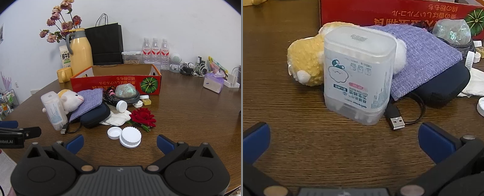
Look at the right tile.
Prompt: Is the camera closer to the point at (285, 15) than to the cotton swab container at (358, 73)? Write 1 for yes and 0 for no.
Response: 0

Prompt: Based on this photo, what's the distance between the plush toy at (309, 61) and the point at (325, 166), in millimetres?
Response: 112mm

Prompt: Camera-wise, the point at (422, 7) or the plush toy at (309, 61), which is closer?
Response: the plush toy at (309, 61)

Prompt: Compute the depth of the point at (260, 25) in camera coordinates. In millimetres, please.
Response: 404mm

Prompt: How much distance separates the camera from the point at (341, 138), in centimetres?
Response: 22.4cm

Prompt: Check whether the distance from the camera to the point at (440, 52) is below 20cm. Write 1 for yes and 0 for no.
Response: 0

